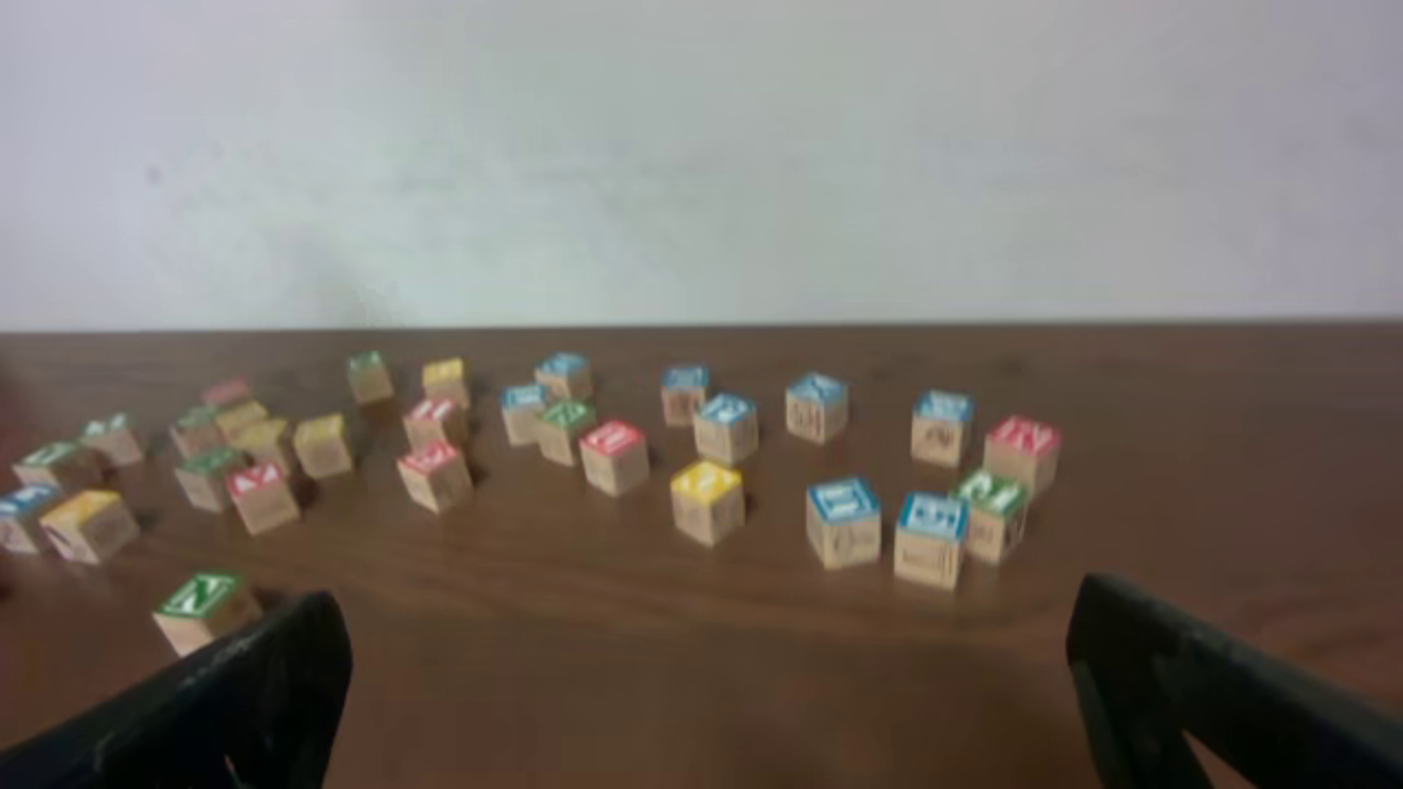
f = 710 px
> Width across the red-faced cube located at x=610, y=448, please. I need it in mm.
40mm or so.
